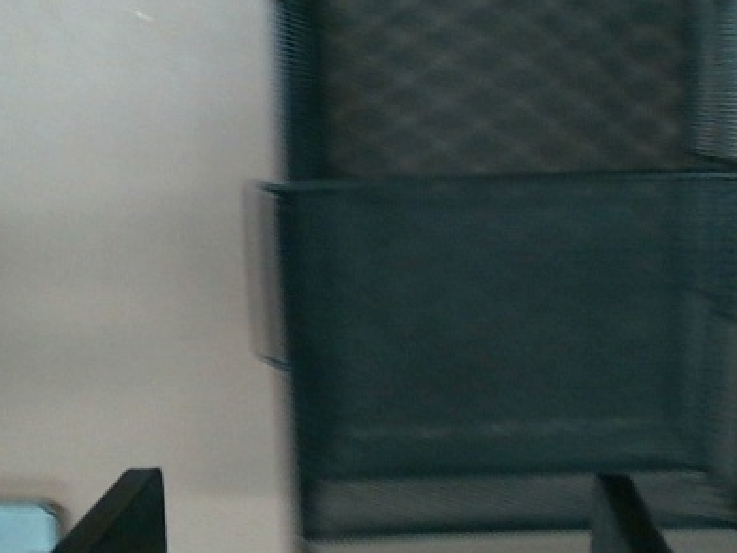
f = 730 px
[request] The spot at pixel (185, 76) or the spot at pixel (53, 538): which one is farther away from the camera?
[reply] The spot at pixel (53, 538) is the farther one.
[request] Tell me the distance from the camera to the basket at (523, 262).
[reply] I'd estimate 47.2cm.
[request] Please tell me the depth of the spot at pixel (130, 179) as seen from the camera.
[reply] Roughly 48.3cm from the viewpoint.
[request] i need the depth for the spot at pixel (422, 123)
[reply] Close to 46.0cm.
